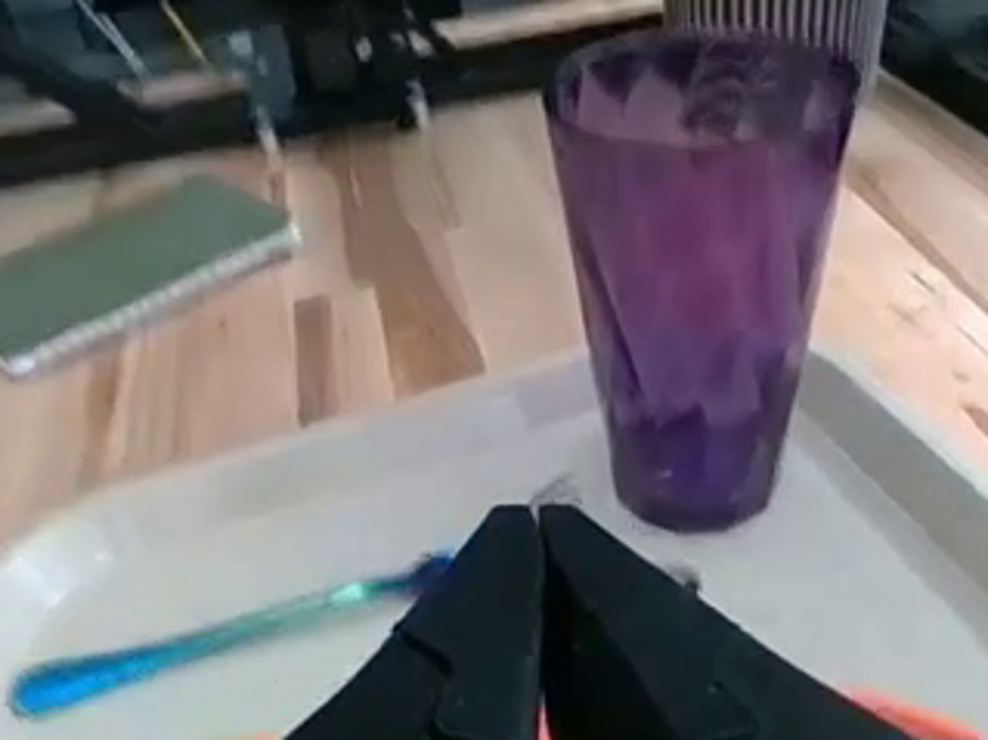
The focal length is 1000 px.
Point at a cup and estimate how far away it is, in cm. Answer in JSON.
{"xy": [695, 113], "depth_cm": 32.8}
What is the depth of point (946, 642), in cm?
31.4
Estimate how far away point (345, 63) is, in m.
0.691
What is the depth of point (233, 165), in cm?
69.2
